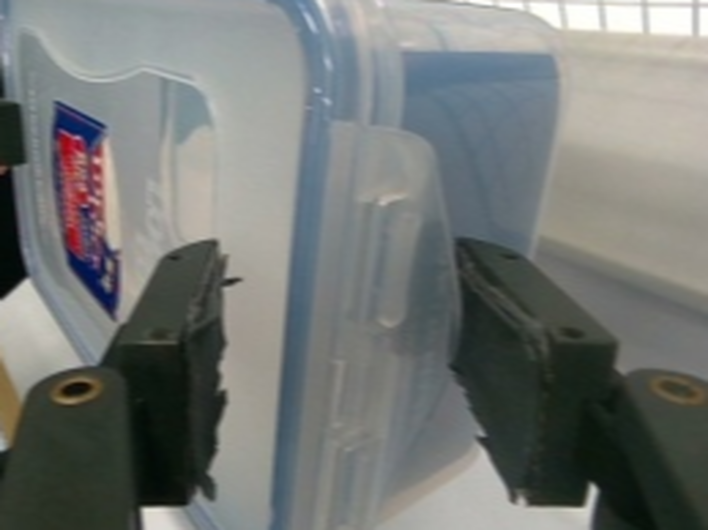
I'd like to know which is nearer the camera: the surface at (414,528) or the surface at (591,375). The surface at (591,375)
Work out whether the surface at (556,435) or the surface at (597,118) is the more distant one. The surface at (597,118)
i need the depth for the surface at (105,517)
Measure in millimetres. Approx. 48 millimetres
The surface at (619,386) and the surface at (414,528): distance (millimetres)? Approx. 199 millimetres
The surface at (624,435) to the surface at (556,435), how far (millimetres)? Approx. 9 millimetres
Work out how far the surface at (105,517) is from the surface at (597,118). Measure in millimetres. Approx. 334 millimetres
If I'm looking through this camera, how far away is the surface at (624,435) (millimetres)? Approx. 69 millimetres
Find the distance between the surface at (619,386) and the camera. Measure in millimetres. Approx. 73 millimetres
